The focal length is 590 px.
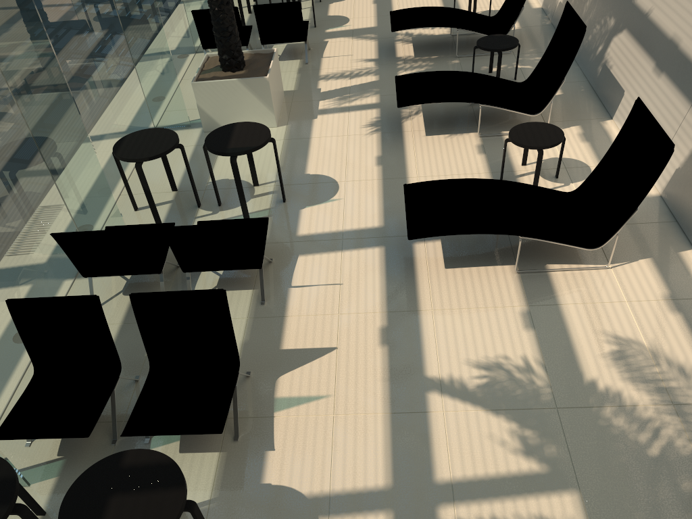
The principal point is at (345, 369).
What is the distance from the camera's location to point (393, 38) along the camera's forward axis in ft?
32.0

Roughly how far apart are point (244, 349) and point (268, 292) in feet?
2.46

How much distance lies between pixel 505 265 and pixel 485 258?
0.68 ft

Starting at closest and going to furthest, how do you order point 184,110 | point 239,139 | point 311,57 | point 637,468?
point 637,468 → point 239,139 → point 184,110 → point 311,57

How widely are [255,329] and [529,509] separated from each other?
2713mm

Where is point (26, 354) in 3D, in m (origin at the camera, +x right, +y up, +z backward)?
(-2.74, 0.13, -5.06)

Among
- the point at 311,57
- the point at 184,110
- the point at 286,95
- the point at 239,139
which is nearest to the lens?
the point at 239,139

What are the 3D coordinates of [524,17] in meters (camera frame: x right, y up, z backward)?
(3.00, 5.90, -9.90)

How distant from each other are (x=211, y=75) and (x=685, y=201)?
5.82 m

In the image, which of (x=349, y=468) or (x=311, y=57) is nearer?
(x=349, y=468)

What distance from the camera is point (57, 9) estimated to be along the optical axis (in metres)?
5.74

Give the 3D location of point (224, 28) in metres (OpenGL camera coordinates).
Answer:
(-1.51, 4.23, -7.31)

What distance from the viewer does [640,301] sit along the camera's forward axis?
5.01 meters

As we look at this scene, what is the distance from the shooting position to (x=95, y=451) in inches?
173

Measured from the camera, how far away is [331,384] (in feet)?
15.3

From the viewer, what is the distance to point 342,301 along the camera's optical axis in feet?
17.5

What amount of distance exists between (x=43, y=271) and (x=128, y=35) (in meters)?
3.74

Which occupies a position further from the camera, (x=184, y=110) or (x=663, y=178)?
(x=184, y=110)

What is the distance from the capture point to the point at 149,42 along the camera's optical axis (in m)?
7.30

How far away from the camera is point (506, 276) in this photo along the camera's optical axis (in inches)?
212

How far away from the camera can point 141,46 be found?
7338mm

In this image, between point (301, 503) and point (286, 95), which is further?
point (286, 95)

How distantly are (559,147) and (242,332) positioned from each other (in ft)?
14.6
